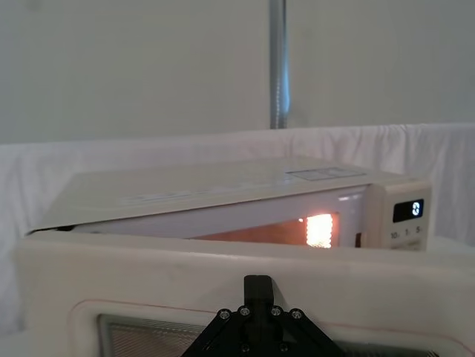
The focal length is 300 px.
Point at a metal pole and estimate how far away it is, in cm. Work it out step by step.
Location: (277, 64)
Endpoints: (269, 64), (288, 64)
Size in pixels = 288 - 269 = 19 px
Actual size ≈ 6.0 cm
Distance = focal length · actual size / size in pixels = 300 · 6.0 / 19 = 94.7 cm
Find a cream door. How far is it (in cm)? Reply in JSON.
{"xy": [148, 275], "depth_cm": 18.6}
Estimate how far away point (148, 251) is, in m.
0.187
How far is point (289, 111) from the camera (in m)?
0.943
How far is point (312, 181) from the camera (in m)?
0.367
